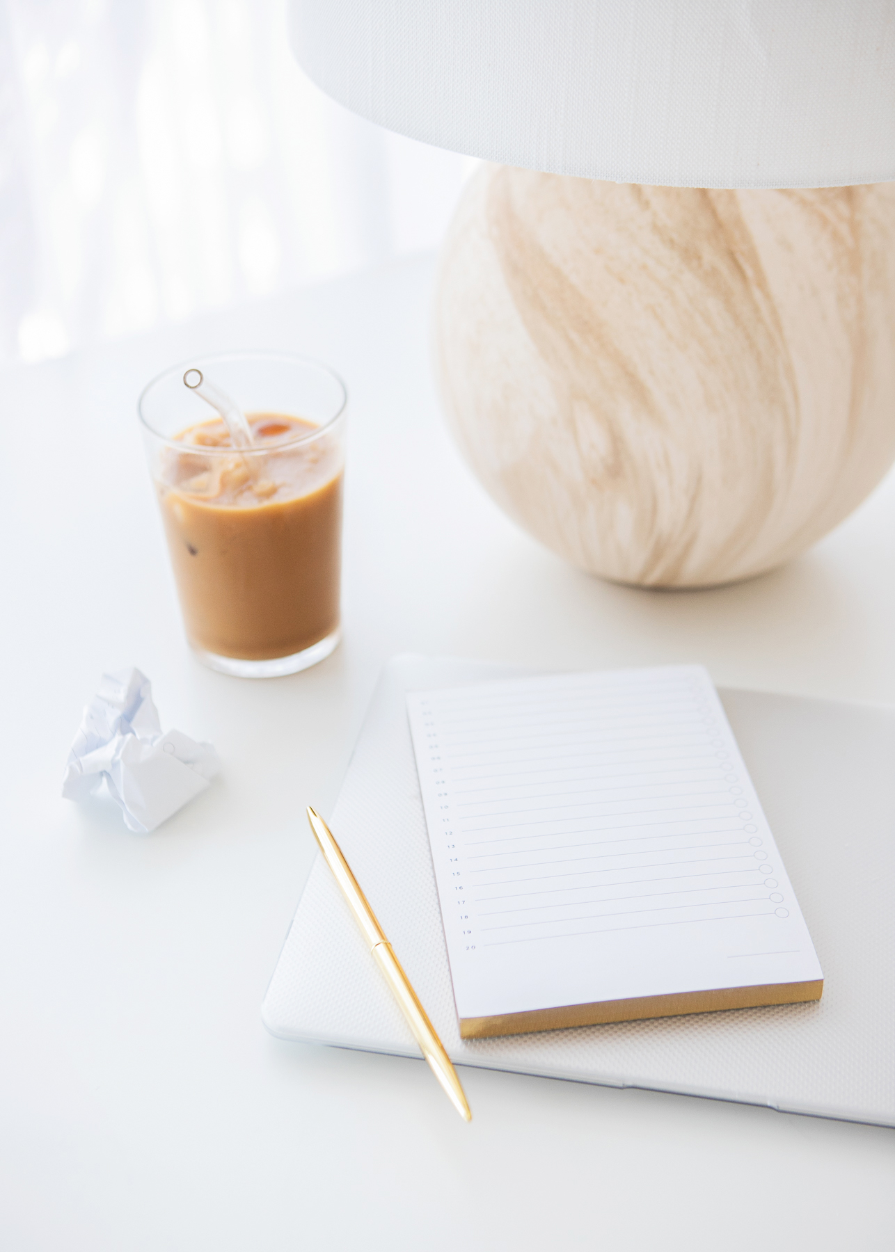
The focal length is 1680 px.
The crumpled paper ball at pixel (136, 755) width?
45 millimetres
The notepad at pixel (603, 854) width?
125 millimetres
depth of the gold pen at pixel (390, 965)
478 millimetres
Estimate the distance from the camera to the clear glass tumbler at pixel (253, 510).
552 millimetres
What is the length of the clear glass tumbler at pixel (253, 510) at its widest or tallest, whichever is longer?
111 millimetres
